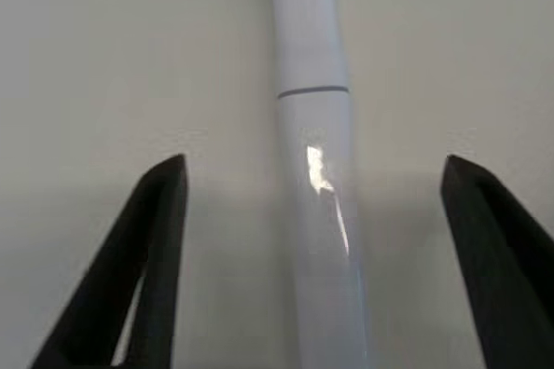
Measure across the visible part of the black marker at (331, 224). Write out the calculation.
Physical size ≈ 1.4 cm
Edges: (293, 228), (358, 222)
Size in pixels = √((358 - 293)² + (228 - 222)²) = 65 px
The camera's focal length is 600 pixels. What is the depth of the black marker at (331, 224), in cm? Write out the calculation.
Distance = focal length × physical size / size in pixels = 600 × 1.4 / 65 = 12.9 cm
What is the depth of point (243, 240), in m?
0.143
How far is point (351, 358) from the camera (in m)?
0.126
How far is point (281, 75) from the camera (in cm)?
13.5
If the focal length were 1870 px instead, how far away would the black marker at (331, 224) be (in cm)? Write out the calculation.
Distance = focal length × physical size / size in pixels = 1870 × 1.4 / 65 = 40.3 cm
